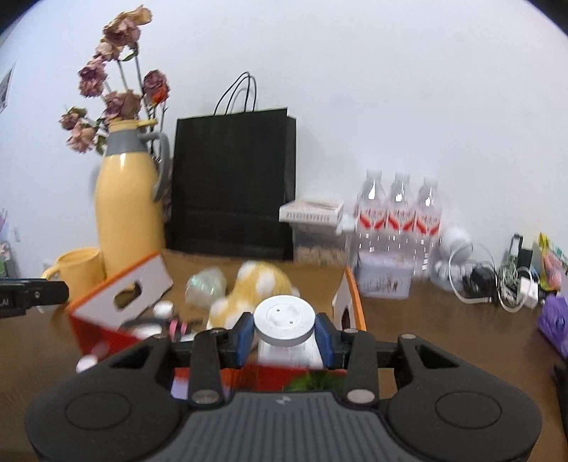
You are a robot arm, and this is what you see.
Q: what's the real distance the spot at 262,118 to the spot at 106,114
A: Approx. 32.1 centimeters.
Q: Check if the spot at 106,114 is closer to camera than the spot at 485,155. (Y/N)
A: Y.
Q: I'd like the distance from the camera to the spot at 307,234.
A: Approx. 46.5 centimeters.
